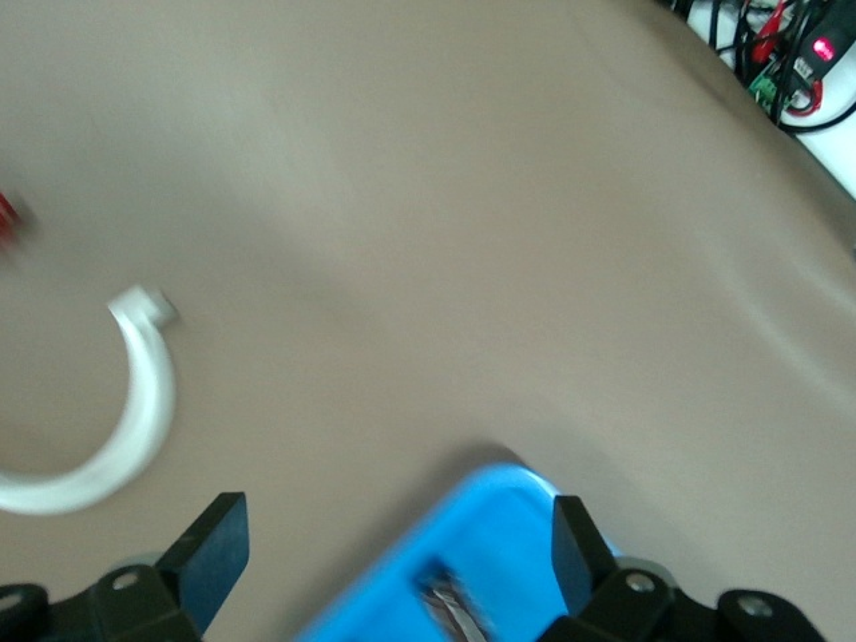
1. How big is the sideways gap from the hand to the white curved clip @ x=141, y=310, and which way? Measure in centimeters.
Should be 19.4 centimeters left.
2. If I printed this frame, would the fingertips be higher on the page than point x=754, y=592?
Yes.
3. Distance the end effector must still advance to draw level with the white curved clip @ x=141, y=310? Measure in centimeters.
Still 20.2 centimeters.
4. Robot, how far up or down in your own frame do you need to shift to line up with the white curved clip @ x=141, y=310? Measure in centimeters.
It's 5.6 centimeters up.
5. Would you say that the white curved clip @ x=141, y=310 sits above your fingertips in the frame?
Yes.
